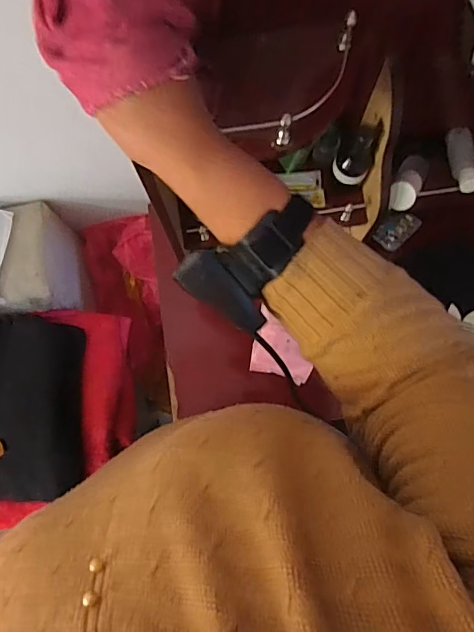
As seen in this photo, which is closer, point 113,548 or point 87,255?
point 113,548

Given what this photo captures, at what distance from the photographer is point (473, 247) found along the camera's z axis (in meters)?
0.80

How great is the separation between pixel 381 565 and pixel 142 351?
2.843 ft

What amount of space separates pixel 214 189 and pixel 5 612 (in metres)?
0.27

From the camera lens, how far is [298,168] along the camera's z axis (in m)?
0.67

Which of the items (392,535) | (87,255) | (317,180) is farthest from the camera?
(87,255)

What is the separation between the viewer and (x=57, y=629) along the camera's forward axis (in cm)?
22.6

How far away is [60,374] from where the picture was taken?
0.70m

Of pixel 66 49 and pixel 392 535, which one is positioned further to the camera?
pixel 66 49

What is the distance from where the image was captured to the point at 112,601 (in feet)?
0.72

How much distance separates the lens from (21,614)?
0.814 ft

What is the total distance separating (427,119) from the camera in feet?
2.26

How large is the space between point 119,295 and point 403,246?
554 millimetres

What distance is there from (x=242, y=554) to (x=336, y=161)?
1.730 ft

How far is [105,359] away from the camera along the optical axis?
0.78m

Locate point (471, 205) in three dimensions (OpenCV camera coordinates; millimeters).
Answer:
(371, -174, 777)

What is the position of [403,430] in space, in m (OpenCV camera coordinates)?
(0.098, 0.068, 0.285)

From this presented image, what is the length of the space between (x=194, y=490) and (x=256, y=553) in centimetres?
6.7

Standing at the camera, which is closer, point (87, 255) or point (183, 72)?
point (183, 72)

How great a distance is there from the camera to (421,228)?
79.6cm

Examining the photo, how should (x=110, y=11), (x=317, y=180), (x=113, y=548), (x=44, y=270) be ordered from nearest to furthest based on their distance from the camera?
(x=113, y=548), (x=110, y=11), (x=317, y=180), (x=44, y=270)

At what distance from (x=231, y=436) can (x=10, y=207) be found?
653 mm

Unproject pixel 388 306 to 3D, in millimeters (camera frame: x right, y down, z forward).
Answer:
(95, -5, 307)
